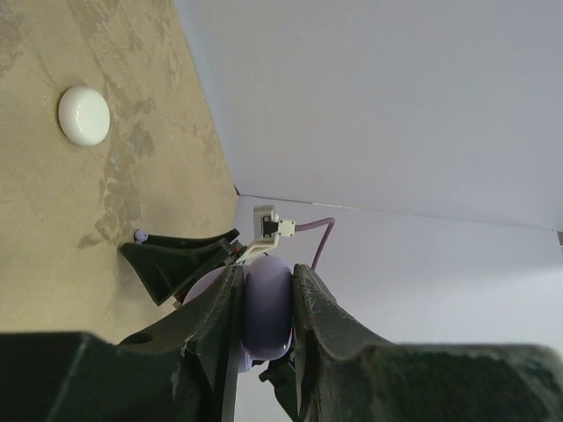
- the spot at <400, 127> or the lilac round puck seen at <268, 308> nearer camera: the lilac round puck seen at <268, 308>
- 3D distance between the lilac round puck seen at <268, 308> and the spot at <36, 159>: 0.239m
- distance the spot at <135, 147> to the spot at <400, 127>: 0.495m
